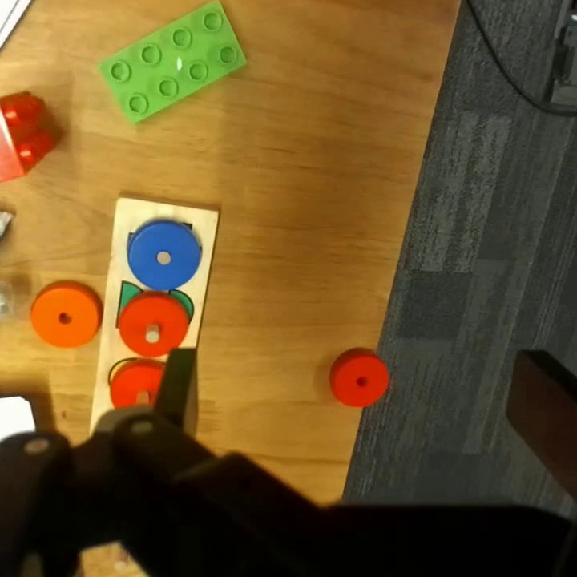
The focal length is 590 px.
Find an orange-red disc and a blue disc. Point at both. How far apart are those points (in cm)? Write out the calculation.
Orange-red disc: at (359, 373), depth ≈ 36.3 cm
Blue disc: at (163, 247), depth ≈ 30.4 cm
Gap in the image plane ≈ 13.4 cm
Depth gap = 36.3 − 30.4 = 5.9 cm
Straight-line distance = √(gap in the image plane² + depth gap²) = √(13.4² + 5.9²) = 14.6 cm
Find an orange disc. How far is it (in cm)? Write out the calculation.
Position in the image: (67, 303)
Edges: (30, 314), (101, 314)
Size in the image = 101 − 30 = 71 px
True size ≈ 3.8 cm
Distance = focal length × true size / size in the image = 590 × 3.8 / 71 = 31.6 cm
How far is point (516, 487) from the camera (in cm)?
163.5
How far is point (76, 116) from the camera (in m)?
0.295
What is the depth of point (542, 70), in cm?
122.0
